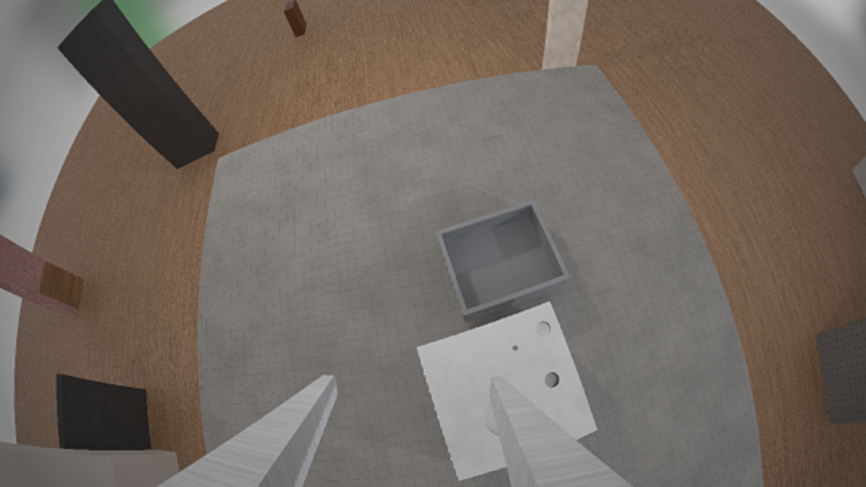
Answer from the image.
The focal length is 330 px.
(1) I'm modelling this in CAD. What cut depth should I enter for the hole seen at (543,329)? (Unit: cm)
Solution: 0.5
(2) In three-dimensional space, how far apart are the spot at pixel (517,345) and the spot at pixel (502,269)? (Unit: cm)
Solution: 12.7
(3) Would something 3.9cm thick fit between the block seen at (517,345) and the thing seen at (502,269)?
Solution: No.
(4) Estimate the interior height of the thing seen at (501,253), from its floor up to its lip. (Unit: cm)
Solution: 3.3
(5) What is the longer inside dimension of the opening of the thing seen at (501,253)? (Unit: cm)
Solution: 12.2
